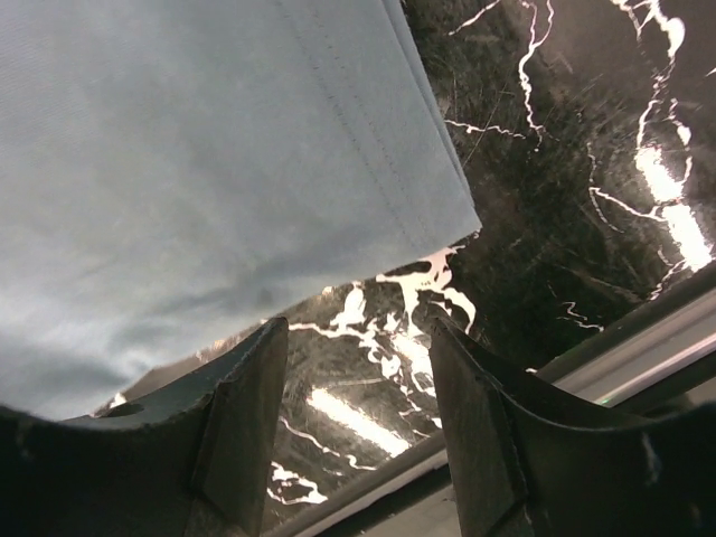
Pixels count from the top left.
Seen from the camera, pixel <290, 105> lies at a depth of 121mm.
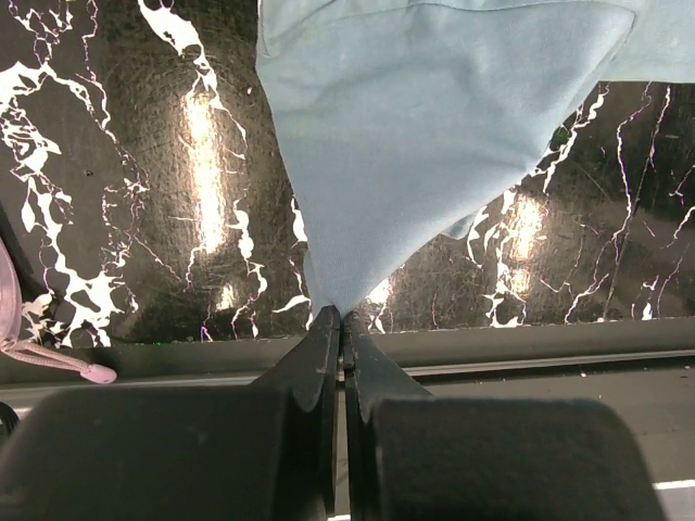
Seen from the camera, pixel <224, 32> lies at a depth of 204mm.
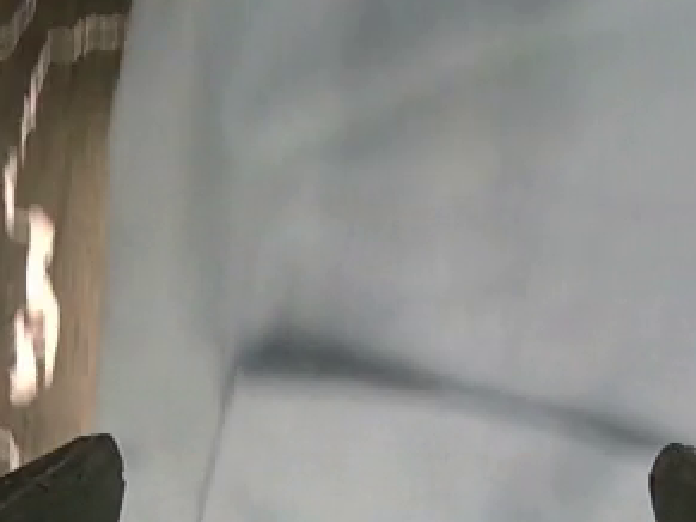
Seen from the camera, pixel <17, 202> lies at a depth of 264mm.
